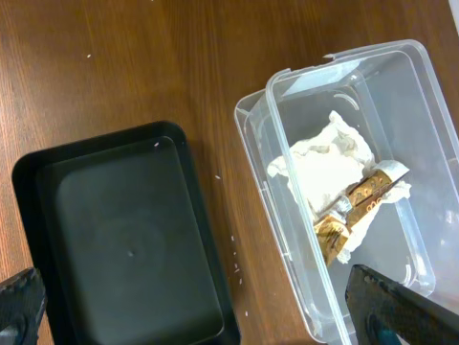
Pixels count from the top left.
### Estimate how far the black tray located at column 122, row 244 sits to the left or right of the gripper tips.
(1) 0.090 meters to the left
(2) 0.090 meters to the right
(1)

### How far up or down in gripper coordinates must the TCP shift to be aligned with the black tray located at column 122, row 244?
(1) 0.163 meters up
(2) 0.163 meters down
(2)

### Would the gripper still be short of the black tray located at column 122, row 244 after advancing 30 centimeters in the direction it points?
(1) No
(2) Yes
(1)

